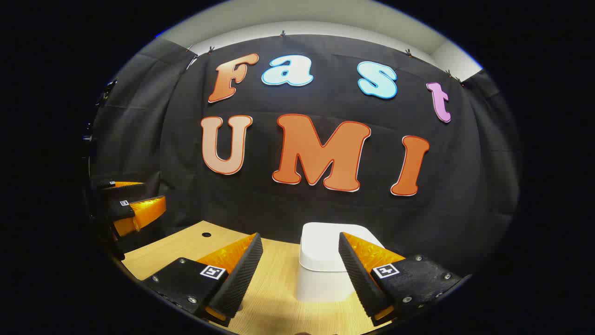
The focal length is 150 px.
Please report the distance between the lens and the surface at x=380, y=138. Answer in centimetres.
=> About 53.2 centimetres.
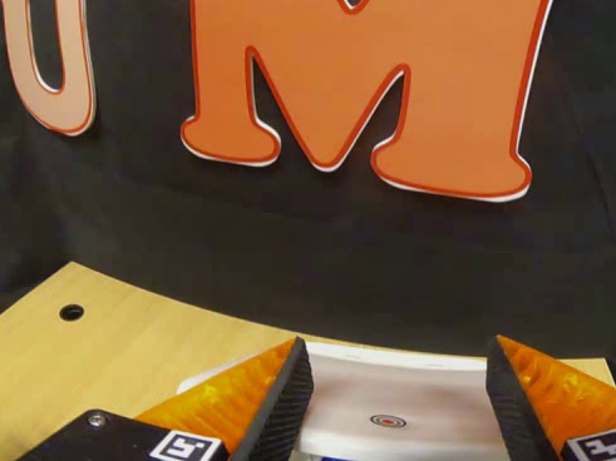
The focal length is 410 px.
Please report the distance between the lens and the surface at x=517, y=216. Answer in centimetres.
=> About 35.1 centimetres.
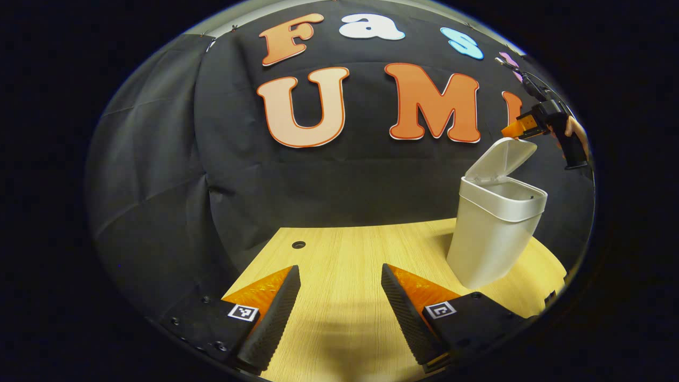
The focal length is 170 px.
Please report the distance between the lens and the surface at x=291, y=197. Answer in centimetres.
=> About 60.2 centimetres.
